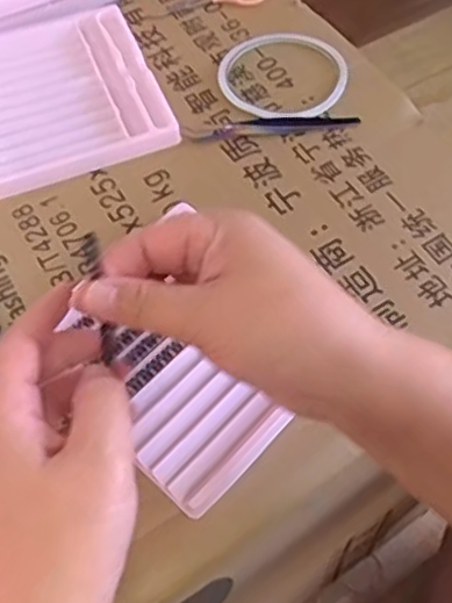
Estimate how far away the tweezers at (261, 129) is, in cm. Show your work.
Edge pixels: (183, 134), (361, 119)
True span across the line of sight ≈ 12.5 cm
Span in pixels = √((361 − 183)² + (134 − 119)²) = 179 px
Focal length ≈ 740 px
Depth = focal length × true span / span in pixels = 740 × 12.5 / 179 = 51.7 cm
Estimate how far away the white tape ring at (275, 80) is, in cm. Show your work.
Edge pixels: (217, 77), (349, 74)
True span across the line of sight ≈ 9.7 cm
Span in pixels = √((349 − 217)² + (77 − 74)²) = 132 px
Depth = focal length × true span / span in pixels = 740 × 9.7 / 132 = 54.4 cm
